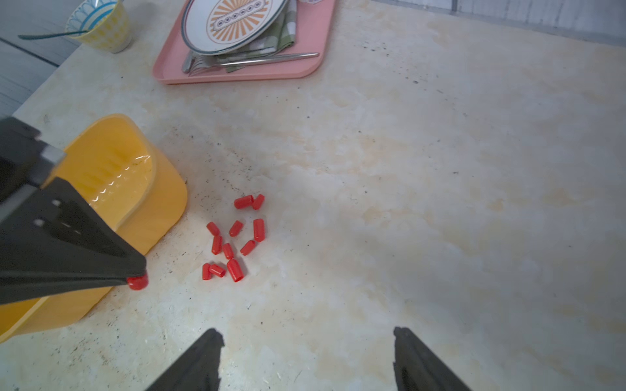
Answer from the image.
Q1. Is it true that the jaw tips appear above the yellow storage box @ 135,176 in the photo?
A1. no

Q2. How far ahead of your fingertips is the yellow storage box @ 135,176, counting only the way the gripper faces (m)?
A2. 0.239 metres

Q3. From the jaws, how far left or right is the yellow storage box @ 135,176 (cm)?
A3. 25.6 centimetres left

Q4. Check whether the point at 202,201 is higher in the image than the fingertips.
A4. yes

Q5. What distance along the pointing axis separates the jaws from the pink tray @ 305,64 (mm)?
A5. 305 millimetres

